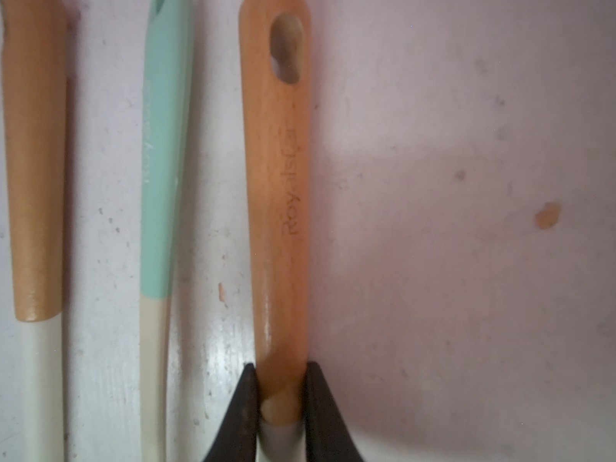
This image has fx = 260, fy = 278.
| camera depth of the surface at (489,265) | 9 cm |
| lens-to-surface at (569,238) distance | 9 cm |
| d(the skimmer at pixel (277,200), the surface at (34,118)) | 10 cm |
